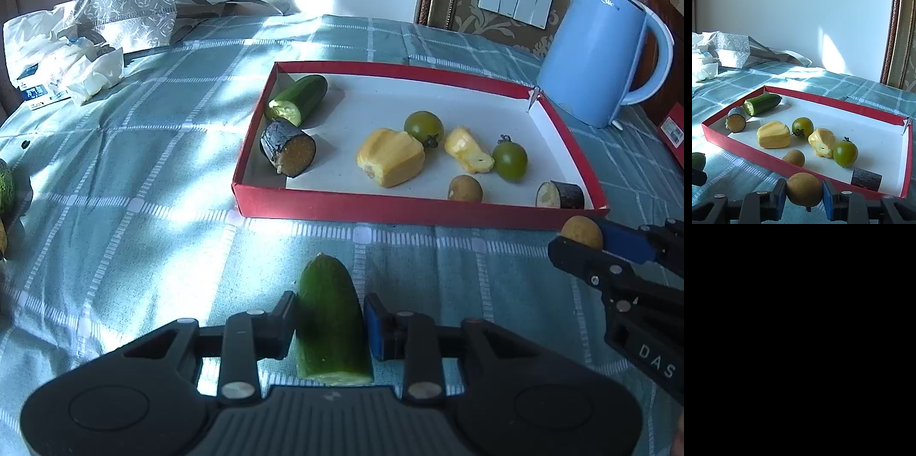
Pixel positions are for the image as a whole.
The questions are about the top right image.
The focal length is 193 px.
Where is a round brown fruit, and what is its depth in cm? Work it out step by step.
Position in the image: (804, 189)
Edges: (796, 205), (812, 174)
Span in the image = sqrt((812 - 796)^2 + (205 - 174)^2) = 35 px
True span: about 2.5 cm
Depth = focal length * true span / span in the image = 193 * 2.5 / 35 = 13.8 cm
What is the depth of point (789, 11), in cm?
74.4
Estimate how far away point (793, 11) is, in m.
0.738
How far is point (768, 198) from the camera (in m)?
0.098
